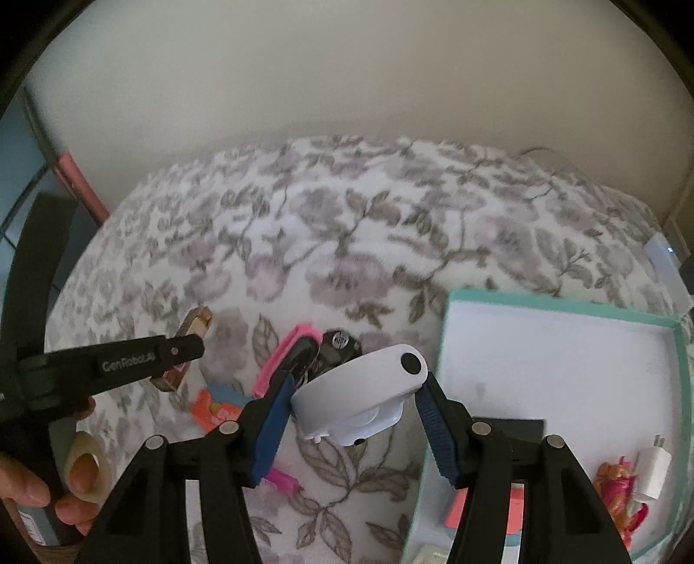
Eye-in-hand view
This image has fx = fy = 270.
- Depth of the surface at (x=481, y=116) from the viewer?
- 299 mm
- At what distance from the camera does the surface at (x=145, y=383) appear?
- 216 mm
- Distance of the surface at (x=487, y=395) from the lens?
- 164 mm
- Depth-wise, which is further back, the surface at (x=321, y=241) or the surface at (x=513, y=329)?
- the surface at (x=321, y=241)
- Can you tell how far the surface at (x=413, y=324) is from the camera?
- 205 mm
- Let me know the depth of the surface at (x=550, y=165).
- 286 mm
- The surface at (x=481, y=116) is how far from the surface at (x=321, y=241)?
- 327 mm
